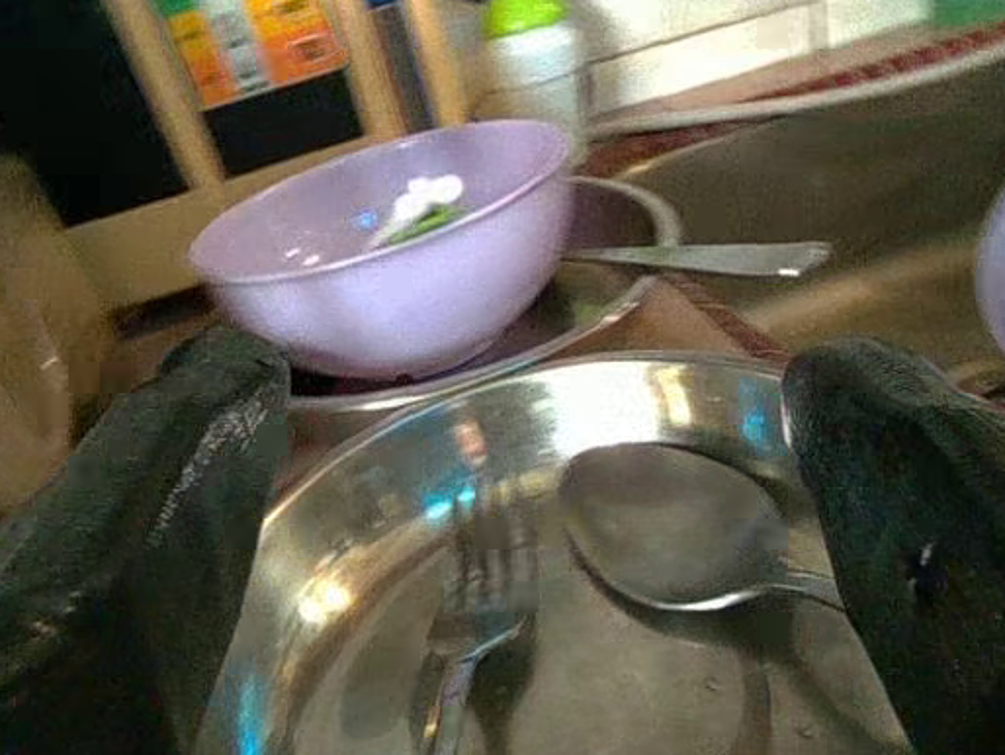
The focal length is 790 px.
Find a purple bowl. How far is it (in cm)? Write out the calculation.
Pixel: (417, 306)
Endpoints: (233, 316), (569, 204)
Apparent size = √((569 - 233)² + (316 - 204)²) = 354 px
Physical size ≈ 11.9 cm
Depth = focal length · physical size / apparent size = 790 · 11.9 / 354 = 26.6 cm
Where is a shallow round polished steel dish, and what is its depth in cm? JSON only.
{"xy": [755, 701], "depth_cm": 15.4}
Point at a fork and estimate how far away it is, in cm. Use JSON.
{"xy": [489, 595], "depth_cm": 19.0}
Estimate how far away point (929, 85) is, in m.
0.487
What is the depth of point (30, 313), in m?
0.277
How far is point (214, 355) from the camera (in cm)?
8.8
